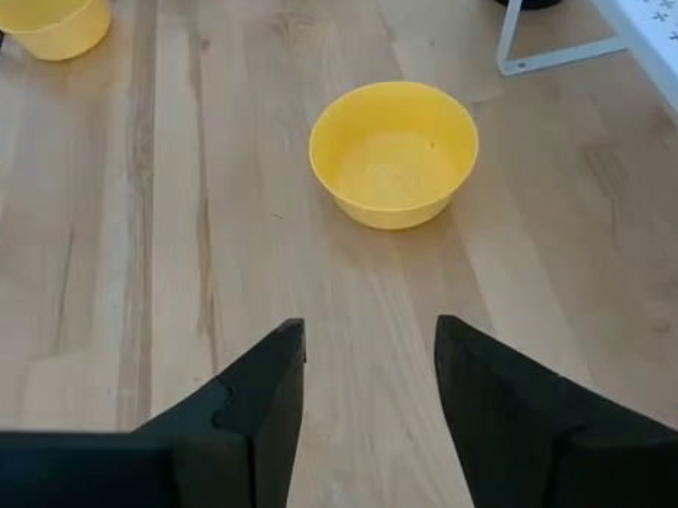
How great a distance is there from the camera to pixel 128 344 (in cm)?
33.2

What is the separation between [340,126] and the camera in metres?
0.37

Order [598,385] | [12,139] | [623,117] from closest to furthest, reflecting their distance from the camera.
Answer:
[598,385] < [623,117] < [12,139]

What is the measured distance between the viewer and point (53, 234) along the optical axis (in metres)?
0.39

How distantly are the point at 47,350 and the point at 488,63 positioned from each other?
1.416 feet

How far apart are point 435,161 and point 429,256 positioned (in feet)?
0.27

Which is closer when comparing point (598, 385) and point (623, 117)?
point (598, 385)

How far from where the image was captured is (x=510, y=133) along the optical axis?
1.276 ft

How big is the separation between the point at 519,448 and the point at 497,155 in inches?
13.44

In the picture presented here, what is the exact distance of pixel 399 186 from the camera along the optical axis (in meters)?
0.37

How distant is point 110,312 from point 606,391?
337mm

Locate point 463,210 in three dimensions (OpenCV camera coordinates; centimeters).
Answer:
(9.2, -3.3, 35.8)

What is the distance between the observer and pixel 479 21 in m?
0.46

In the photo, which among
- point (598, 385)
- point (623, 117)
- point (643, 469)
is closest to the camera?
point (643, 469)

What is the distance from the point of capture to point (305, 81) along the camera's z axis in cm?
44.3

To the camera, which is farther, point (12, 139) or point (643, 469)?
point (12, 139)

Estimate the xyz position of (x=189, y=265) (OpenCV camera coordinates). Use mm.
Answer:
(-114, 9, 358)

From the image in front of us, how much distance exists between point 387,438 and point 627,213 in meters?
0.23

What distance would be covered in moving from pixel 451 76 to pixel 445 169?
11.0 centimetres

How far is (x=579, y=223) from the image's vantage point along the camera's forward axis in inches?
13.55

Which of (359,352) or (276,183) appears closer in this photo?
(359,352)

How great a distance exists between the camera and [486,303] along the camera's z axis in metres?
0.32

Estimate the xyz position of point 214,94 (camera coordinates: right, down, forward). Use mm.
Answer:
(-118, -151, 446)
